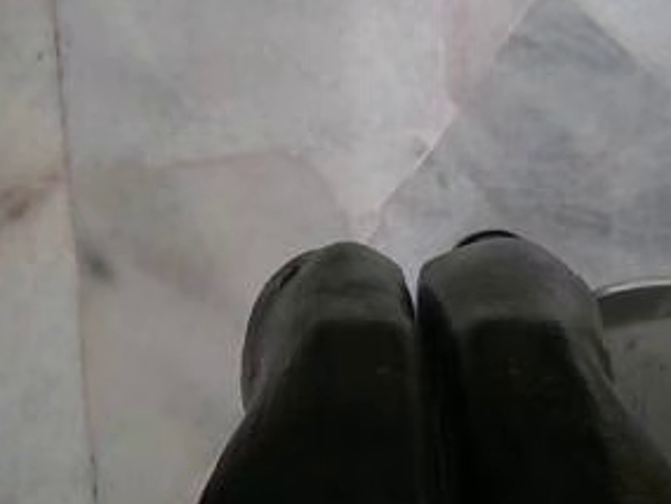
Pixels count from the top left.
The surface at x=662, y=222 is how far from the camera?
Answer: 24.0 in
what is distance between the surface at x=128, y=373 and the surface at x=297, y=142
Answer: 7.8 in
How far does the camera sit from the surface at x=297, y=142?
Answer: 24.9 in
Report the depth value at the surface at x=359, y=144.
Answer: 24.7 in
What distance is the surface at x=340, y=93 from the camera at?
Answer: 24.7 in
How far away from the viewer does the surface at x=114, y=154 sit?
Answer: 25.6 in
